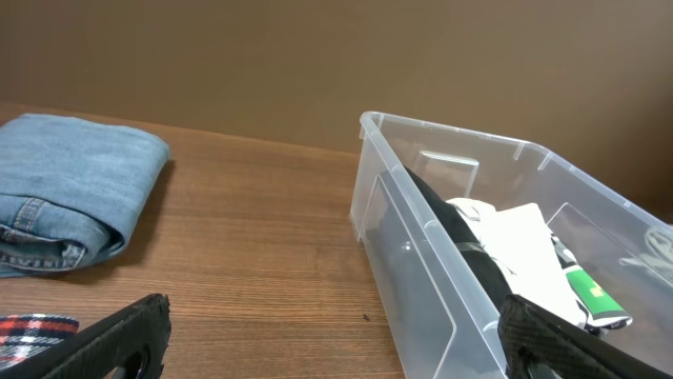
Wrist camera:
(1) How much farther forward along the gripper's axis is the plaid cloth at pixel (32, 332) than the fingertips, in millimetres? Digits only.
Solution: 66
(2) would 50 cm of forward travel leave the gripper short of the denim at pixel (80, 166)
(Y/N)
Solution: N
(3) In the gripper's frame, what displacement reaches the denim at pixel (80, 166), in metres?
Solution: 0.257 left, 0.055 down, 0.243 forward
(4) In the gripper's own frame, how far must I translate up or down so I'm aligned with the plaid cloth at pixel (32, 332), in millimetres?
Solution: 84 down
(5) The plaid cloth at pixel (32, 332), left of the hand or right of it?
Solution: left
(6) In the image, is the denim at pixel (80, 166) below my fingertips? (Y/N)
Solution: N
